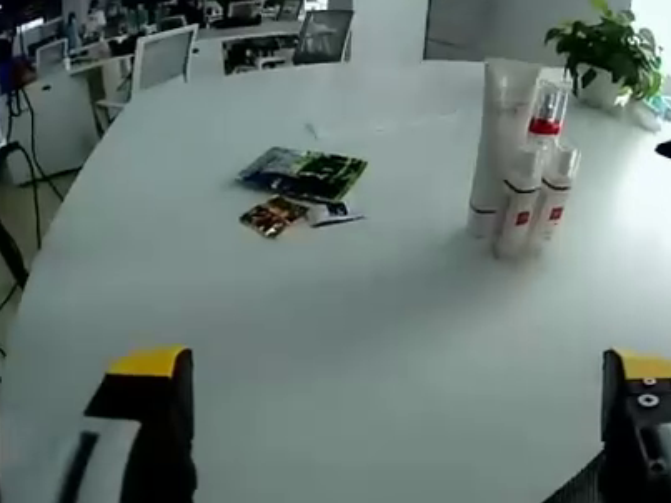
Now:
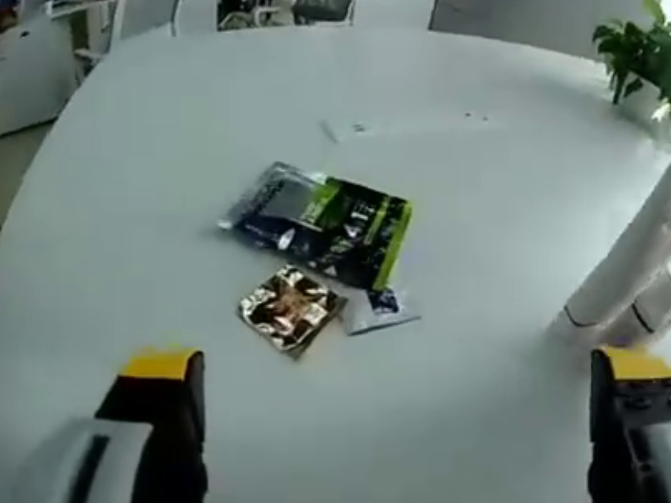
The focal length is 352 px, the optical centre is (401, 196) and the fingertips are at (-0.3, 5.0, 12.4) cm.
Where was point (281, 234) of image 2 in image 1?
[273, 181]
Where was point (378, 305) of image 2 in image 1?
[333, 211]
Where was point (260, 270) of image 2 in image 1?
[257, 199]
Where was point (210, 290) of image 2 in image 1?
[222, 214]
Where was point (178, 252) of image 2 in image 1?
[199, 203]
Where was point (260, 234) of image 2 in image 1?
[260, 182]
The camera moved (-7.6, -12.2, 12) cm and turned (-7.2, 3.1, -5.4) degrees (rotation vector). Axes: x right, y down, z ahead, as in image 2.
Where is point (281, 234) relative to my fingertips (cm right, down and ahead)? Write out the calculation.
Same point in image 1: (273, 181)
Lens distortion: small
Corrected for the turn = (273, 181) rotated by (7.2, -3.1, 5.4) degrees = (253, 122)
Shift in y = 122 - 234 = -112 px
Pixels from centre = 122 - 196 = -74 px
Depth = (focal length * move down - pixels from centre * move ahead) / shift = (352 * (-12.2) - (-74) * 12) / (-112) = (-4294.4 - (-888)) / (-112) = -3406.4 / (-112) = 30.4 cm
Right of the camera: about -10.8 cm
Down from the camera: about 3.5 cm
From the fingertips = (right, down, depth) - fingertips = (-10.8, 3.5, 30.4) - (-0.3, 5.0, 12.4) = (-10.5, -1.5, 18.0) cm
Would closing now pinch that exact spot? no
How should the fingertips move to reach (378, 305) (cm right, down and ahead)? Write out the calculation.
Same point in image 1: (333, 211)
Lens distortion: small
Corrected for the turn = (333, 211) rotated by (7.2, -3.1, 5.4) degrees = (314, 159)
Shift in y = 159 - 305 = -146 px
Pixels from centre = 159 - 196 = -37 px
Depth = (focal length * move down - pixels from centre * move ahead) / shift = (352 * (-12.2) - (-37) * 12) / (-146) = (-4294.4 - (-444)) / (-146) = -3850.4 / (-146) = 26.4 cm
Right of the camera: about -1.7 cm
Down from the camera: about 8.5 cm
From the fingertips = (right, down, depth) - fingertips = (-1.7, 8.5, 26.4) - (-0.3, 5.0, 12.4) = (-1.4, 3.5, 14.0) cm
Would closing now pinch that exact spot? no
